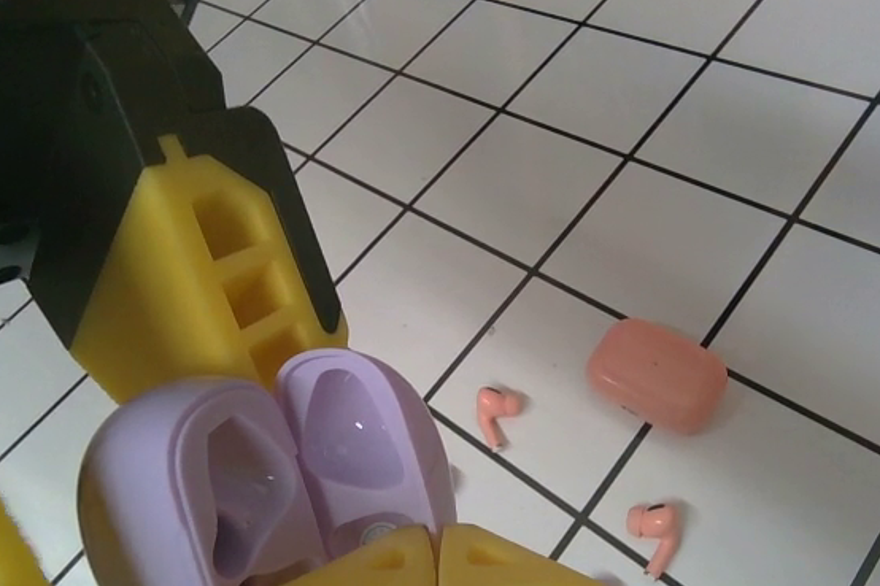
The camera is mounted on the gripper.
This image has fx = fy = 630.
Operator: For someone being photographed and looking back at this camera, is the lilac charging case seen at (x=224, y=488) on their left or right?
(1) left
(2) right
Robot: 2
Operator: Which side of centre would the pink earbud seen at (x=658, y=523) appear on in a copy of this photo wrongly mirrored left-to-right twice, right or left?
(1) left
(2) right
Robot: 2
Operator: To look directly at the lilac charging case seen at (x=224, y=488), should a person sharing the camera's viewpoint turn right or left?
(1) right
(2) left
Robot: 2
